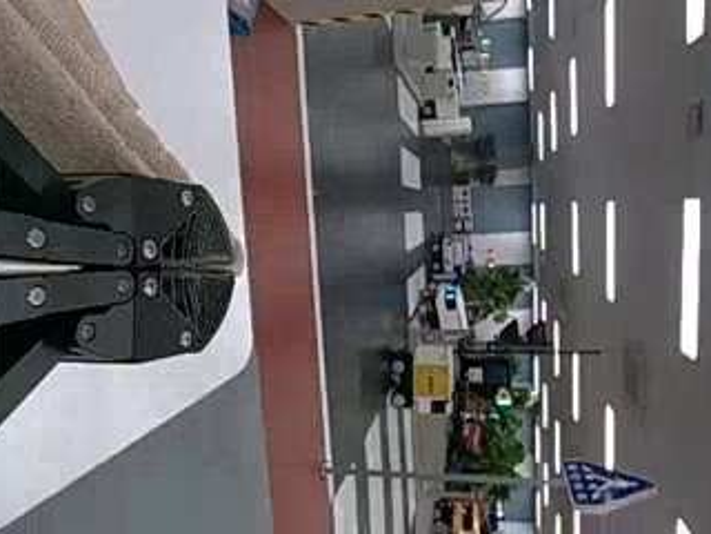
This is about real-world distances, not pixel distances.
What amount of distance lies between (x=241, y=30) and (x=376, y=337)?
3.34 meters

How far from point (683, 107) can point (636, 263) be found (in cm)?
184.4

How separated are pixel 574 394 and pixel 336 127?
276.35 inches

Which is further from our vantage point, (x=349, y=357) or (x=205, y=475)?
(x=349, y=357)

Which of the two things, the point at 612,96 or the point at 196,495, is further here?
the point at 612,96

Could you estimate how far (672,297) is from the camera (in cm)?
398.6

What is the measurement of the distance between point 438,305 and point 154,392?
7143 mm

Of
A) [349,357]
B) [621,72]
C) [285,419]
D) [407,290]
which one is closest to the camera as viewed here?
[285,419]

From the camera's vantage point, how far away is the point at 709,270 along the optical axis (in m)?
3.25

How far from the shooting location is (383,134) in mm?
5545

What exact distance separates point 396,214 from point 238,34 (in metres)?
4.18

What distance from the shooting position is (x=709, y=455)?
10.934ft

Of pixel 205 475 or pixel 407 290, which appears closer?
pixel 205 475

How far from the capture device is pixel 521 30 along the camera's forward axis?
520.55 inches

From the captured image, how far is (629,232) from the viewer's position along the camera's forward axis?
5.15m

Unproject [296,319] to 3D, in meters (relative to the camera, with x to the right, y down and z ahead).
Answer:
(-0.350, 0.318, 2.983)

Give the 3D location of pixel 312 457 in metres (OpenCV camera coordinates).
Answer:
(-0.270, 1.218, 3.125)

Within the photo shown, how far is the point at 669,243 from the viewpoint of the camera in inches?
157.18

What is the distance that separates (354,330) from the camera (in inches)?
163.21

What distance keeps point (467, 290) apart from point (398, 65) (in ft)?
14.38

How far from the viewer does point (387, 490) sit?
5.08 meters

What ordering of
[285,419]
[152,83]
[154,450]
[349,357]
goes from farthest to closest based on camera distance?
[349,357] > [285,419] > [154,450] > [152,83]

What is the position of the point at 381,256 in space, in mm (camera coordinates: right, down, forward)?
(290, -109, 5262)
